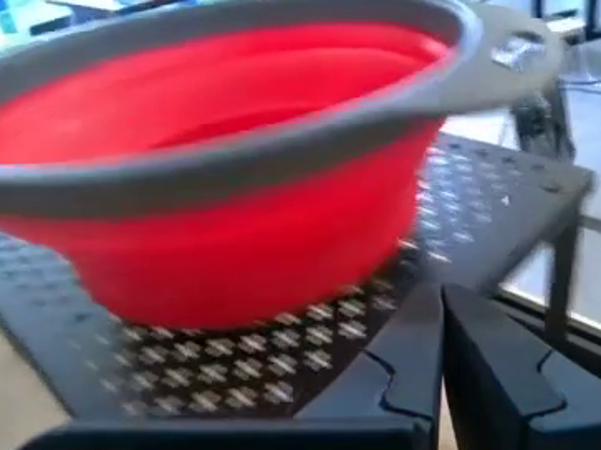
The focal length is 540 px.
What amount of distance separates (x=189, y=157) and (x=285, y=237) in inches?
1.62

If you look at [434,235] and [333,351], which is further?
[434,235]

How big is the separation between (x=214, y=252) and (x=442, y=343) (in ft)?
0.268

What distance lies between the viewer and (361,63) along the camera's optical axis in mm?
250

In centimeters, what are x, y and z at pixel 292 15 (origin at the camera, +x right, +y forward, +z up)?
(-0.3, 26.3, 10.2)

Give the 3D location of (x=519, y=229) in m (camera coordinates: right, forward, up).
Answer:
(0.088, 0.206, -0.002)

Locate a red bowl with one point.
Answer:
[189, 146]

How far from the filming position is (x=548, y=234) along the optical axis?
0.213 meters

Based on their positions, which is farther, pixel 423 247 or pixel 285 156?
pixel 423 247

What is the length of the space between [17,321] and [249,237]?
12.6cm

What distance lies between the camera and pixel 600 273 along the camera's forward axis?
4.936 feet

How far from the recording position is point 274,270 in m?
0.167

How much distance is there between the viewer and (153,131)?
0.901 ft

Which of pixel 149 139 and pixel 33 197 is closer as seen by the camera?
pixel 33 197

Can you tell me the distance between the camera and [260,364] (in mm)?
179

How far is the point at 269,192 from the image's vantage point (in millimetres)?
134

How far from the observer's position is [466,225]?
215 millimetres

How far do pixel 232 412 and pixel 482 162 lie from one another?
16.4 cm
